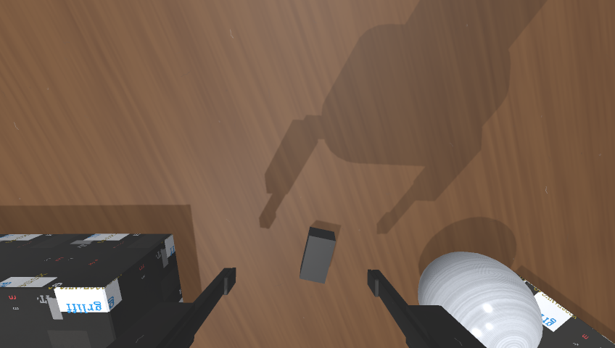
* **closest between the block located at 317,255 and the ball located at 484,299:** the ball
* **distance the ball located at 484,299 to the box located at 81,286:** 224 mm
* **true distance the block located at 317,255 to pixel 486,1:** 202 mm
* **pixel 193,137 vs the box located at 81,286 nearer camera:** the box located at 81,286
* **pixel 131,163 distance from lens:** 178 mm
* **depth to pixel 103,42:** 160 mm
